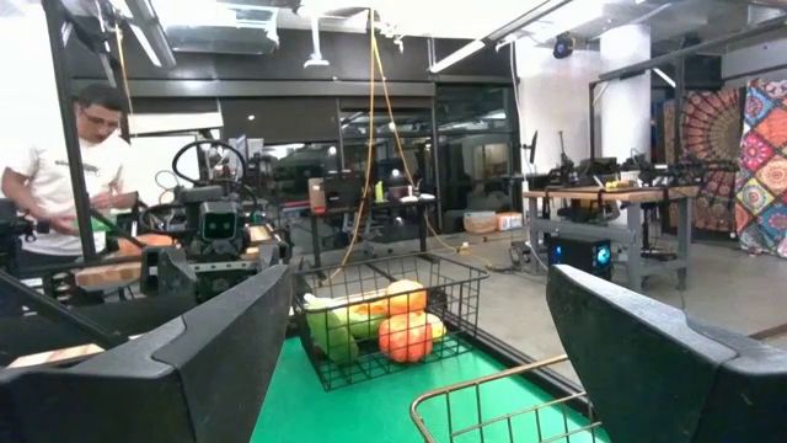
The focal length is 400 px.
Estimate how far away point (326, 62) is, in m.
4.386
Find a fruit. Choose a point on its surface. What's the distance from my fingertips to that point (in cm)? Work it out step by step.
Where the fingertips would meet: pixel (431, 287), depth: about 10.9 cm
Fruit: pixel (406, 330), depth: about 58.5 cm
Forward = object depth - fingertip depth = 58.5 - 10.9 = 47.6 cm
Right of the fingertips: about 0.9 cm
Down from the fingertips: about 14.4 cm
Straight-line distance = sqrt(forward^2 + right^2 + down^2) = sqrt(47.6^2 + 0.9^2 + 14.4^2) = 49.7 cm
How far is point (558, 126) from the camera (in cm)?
508.8
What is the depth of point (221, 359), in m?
0.070
